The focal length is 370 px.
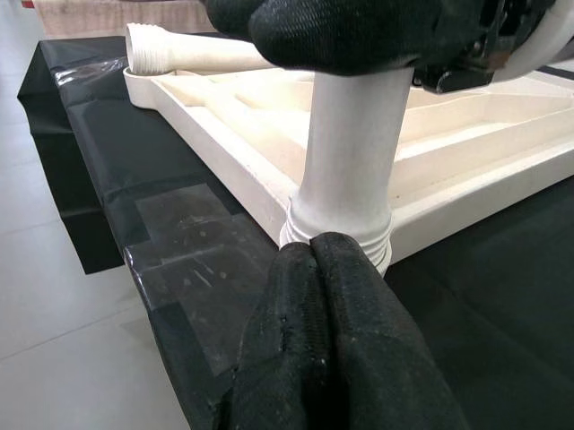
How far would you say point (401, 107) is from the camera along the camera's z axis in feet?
0.412

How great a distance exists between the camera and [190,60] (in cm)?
37.1

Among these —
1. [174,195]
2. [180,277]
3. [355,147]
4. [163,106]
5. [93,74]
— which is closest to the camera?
[355,147]

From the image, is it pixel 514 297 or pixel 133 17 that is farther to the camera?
pixel 133 17

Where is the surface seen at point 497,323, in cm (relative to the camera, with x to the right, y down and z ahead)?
(12.0, 6.2, 20.9)

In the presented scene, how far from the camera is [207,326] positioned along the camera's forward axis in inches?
7.50

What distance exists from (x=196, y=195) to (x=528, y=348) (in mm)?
236

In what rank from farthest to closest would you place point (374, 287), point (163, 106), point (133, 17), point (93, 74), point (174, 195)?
1. point (133, 17)
2. point (93, 74)
3. point (163, 106)
4. point (174, 195)
5. point (374, 287)

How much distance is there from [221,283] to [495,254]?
0.601 ft

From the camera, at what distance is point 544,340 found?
202 millimetres

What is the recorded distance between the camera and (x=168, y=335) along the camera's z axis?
18.4cm

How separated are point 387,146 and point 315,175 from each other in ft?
0.096

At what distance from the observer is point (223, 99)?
1.064 ft

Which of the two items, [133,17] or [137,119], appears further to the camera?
[133,17]

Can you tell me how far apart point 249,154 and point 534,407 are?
8.37 inches

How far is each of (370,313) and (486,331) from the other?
0.587 ft

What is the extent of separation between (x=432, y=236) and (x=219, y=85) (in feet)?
0.827

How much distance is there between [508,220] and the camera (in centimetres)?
27.3

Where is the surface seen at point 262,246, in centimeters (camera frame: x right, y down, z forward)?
(-1.8, 2.0, 23.4)

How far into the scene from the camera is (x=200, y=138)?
294mm

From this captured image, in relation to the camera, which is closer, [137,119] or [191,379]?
[191,379]

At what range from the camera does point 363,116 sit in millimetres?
122

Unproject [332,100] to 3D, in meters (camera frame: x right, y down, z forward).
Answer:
(0.014, -0.039, 0.122)
